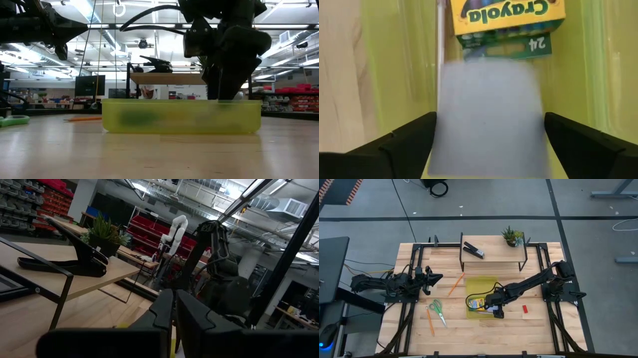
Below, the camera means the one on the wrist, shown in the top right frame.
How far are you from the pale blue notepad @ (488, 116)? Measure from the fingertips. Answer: 1.4 cm.
